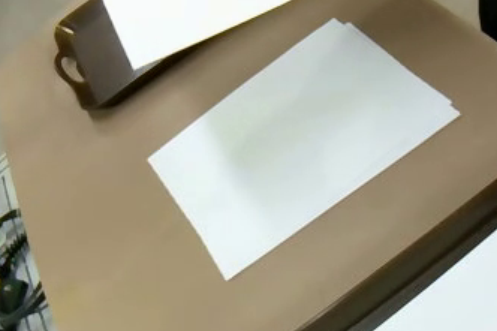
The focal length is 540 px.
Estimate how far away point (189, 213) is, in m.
0.580
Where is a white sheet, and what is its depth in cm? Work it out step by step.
Position in the image: (336, 111)
Edges: (188, 215), (399, 65)
Size in pixels = sqrt((399 - 188)^2 + (215 - 65)^2) = 259 px
Physical size ≈ 29.2 cm
Depth = focal length * physical size / size in pixels = 540 * 29.2 / 259 = 60.9 cm
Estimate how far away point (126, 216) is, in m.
0.607
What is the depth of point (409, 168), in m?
0.529
